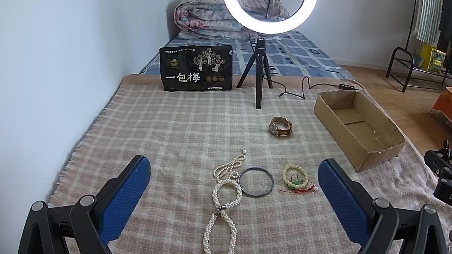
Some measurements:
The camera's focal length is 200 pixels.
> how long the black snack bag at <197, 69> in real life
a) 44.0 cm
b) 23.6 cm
b
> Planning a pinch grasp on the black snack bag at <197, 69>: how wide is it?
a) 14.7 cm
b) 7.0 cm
a
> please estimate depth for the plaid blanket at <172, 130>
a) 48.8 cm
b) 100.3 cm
a
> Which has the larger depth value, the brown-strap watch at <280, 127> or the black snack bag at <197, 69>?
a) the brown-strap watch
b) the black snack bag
b
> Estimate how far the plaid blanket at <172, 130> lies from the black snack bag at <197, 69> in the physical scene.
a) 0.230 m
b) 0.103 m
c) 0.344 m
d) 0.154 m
a
